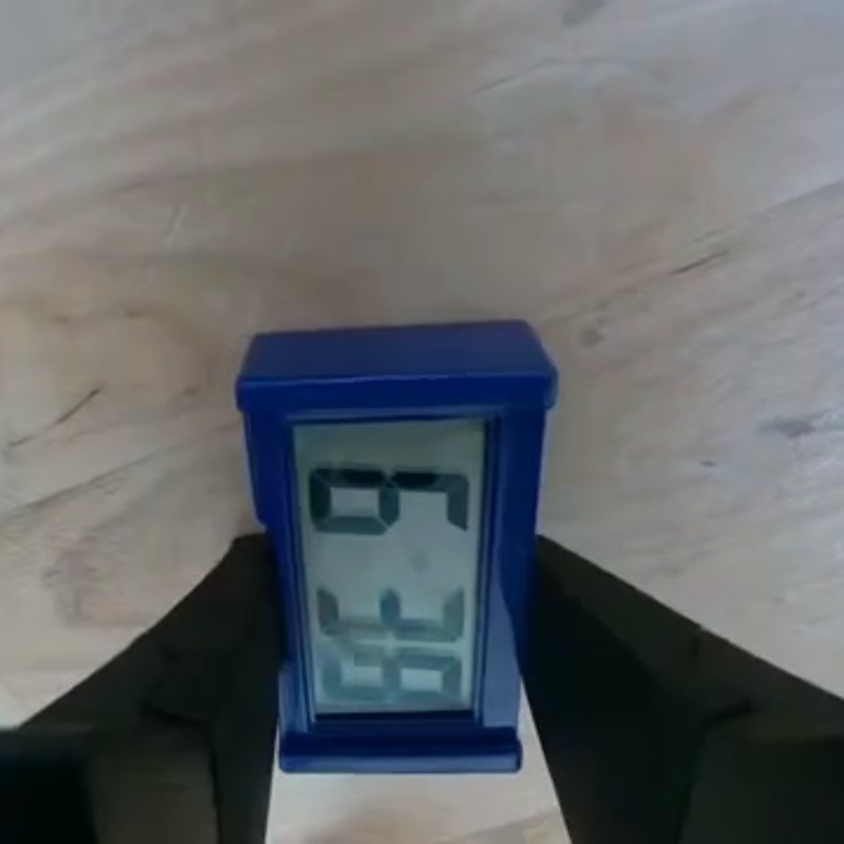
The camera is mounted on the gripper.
(1) Width of the small blue digital clock greater than 2 in? Answer yes or no.
Solution: no
(2) Give me the range from the camera to the small blue digital clock. Tell me briefly.
Solution: It's about 3.7 in away.
